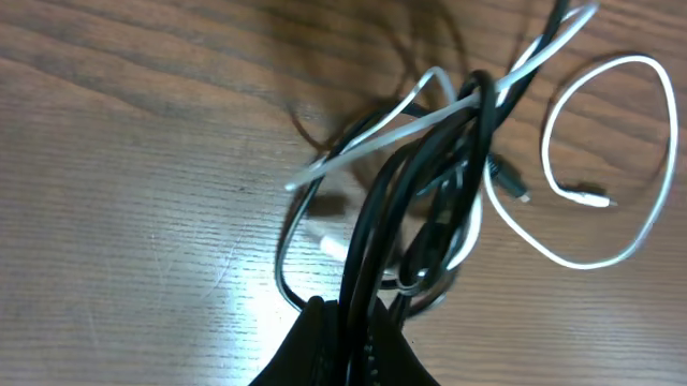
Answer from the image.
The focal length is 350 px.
Work out how far point <443, 69> is from point <69, 82>.
[A] 349 mm
[B] 178 mm
[C] 91 mm
[B]
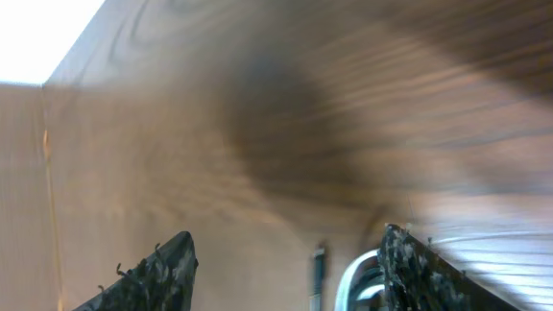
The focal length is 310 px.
Work out how far point <428, 183> is from point <148, 181>.
[A] 183 mm
[B] 702 mm
[C] 1374 mm
[D] 359 mm
[D]
